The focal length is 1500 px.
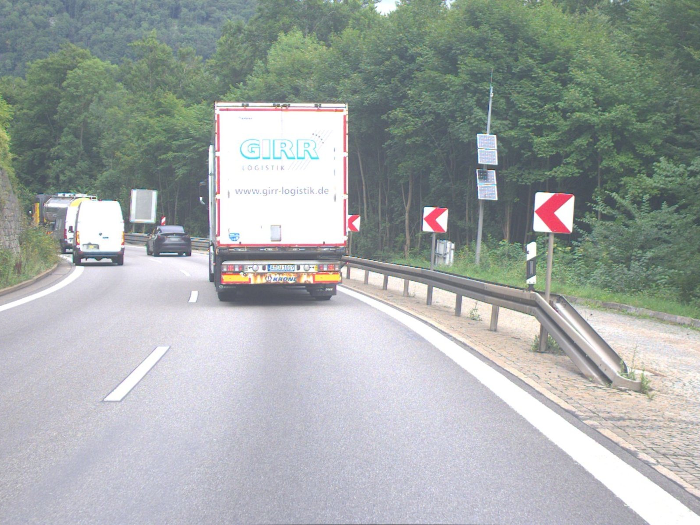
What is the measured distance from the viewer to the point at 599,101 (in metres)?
65.0

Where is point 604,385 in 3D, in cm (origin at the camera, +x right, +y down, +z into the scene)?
(261, 125, 1532)

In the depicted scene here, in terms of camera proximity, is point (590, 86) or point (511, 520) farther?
point (590, 86)

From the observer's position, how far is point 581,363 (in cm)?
1814

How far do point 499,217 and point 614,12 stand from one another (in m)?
14.0

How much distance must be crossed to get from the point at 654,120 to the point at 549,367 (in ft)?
171

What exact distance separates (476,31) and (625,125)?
8.72 meters

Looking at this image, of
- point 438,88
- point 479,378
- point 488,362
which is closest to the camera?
point 479,378

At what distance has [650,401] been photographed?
14.1 metres

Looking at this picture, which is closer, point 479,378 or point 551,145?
point 479,378

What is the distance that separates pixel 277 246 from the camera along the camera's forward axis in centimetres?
2807

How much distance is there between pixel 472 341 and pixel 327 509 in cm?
1204

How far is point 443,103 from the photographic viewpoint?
229 ft

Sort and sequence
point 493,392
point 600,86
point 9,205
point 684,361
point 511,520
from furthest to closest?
point 600,86 > point 9,205 > point 684,361 > point 493,392 > point 511,520

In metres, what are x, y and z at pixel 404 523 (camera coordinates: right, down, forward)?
(0.28, 1.36, 7.85)

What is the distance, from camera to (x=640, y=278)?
153 feet

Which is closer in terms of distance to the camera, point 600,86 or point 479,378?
point 479,378

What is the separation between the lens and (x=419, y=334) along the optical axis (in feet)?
71.3

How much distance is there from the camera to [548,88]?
6734cm

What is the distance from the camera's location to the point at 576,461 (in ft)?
33.1

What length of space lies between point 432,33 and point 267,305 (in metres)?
51.3

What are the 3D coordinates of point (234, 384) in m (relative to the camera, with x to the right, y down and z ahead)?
(-1.15, 1.21, 14.89)

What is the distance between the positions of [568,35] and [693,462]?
5908 cm
